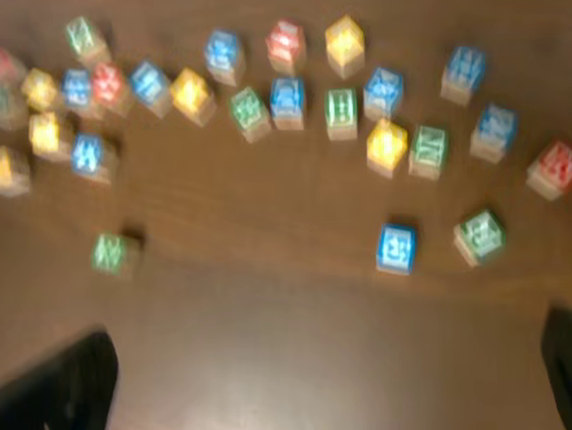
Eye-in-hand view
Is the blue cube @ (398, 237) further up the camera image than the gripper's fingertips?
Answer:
yes
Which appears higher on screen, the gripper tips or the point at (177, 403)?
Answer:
the gripper tips
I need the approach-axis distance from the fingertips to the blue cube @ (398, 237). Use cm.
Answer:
25.4cm
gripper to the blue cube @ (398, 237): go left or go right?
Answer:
right
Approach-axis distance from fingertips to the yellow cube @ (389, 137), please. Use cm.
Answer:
30.8cm
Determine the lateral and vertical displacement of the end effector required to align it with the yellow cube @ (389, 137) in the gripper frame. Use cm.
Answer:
6.7cm to the right, 4.2cm down
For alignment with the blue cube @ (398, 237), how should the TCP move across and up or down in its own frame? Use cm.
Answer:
7.3cm to the right, 11.7cm down
